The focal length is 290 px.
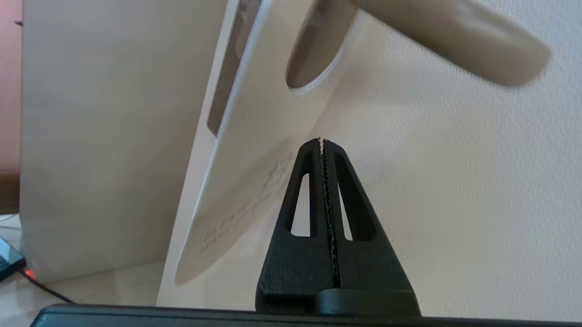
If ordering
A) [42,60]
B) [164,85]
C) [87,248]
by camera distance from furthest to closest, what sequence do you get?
[87,248]
[164,85]
[42,60]

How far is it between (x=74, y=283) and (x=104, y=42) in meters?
0.714

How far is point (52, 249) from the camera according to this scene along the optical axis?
0.739m

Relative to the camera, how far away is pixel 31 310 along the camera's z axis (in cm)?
75.9

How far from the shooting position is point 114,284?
2.885ft

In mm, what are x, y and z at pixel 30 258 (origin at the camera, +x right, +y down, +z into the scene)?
(-666, 240, 743)

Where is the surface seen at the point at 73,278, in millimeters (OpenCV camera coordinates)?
(-636, 332, 849)

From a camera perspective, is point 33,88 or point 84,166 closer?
point 33,88

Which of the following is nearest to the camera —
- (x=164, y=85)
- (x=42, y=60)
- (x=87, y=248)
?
(x=42, y=60)

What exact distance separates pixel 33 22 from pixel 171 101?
0.254 m

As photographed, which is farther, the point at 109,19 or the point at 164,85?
the point at 164,85

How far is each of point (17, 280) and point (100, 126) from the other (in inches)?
21.93

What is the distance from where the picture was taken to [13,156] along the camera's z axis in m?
0.585

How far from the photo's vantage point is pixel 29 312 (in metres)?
0.753

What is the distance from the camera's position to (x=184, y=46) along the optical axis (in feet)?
1.923

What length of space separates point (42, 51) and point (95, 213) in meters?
0.416

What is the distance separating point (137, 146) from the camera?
683 millimetres

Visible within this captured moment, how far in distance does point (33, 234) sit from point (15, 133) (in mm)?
241

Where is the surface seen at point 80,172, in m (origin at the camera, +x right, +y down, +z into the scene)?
(-0.471, 0.018, 0.650)

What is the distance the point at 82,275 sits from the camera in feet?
2.815

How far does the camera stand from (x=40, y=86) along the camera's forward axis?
507mm

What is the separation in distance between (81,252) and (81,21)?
0.622 metres
